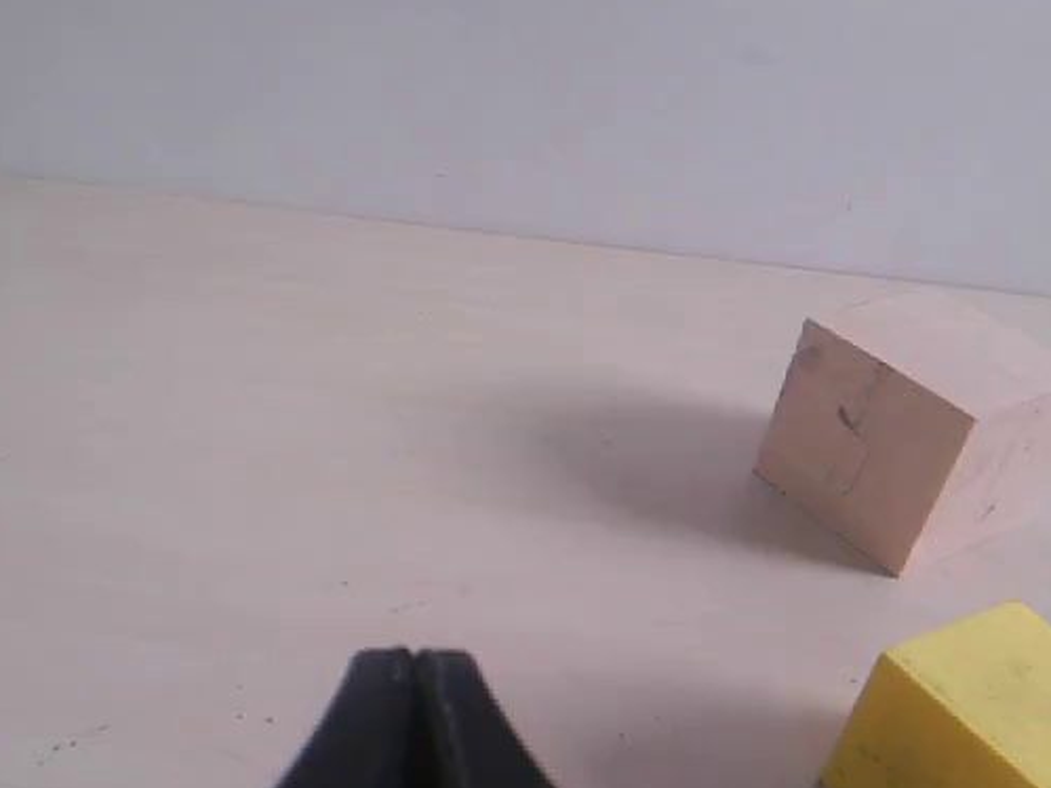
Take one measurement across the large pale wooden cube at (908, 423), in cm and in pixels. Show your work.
Real span ~ 10.7 cm
Edge pixels: (842, 536), (974, 311)
Apparent span = sqrt((974 - 842)**2 + (536 - 311)**2) = 261 px
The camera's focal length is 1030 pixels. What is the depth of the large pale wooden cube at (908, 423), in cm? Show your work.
Distance = focal length * real span / apparent span = 1030 * 10.7 / 261 = 42.2 cm
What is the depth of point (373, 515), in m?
0.415
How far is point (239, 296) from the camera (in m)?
0.559
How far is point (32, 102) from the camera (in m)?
0.629
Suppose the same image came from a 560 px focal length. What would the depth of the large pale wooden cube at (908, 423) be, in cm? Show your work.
Distance = focal length * real span / apparent span = 560 * 10.7 / 261 = 23.0 cm
